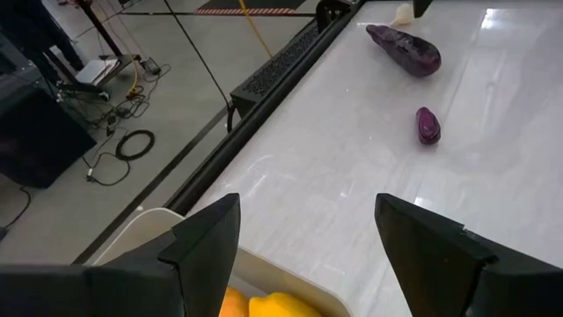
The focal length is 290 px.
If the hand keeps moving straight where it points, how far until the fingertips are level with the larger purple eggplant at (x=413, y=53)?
It's 31.3 cm.
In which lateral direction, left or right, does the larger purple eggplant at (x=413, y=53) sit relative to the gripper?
Should be right.
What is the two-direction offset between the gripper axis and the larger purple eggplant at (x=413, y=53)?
It's 16.4 cm to the right and 6.2 cm up in the gripper's frame.
